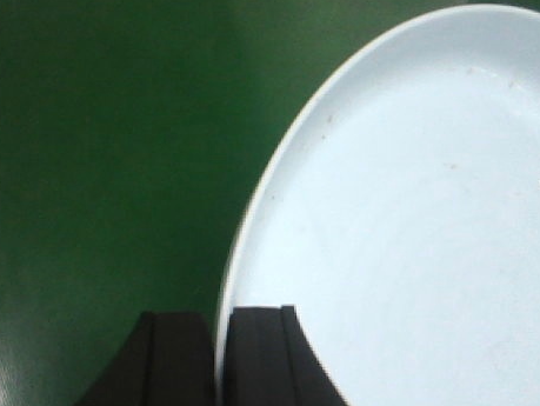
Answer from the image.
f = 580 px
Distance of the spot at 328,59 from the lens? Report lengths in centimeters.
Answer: Roughly 33cm from the viewpoint.
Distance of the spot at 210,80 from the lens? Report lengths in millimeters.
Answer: Roughly 300mm.
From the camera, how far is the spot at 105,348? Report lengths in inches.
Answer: Maybe 10in.
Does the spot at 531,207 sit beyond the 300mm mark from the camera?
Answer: Nope.
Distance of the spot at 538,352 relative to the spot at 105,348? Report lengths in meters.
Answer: Around 0.16m, point to point.
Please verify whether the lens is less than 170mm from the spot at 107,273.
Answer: Nope.
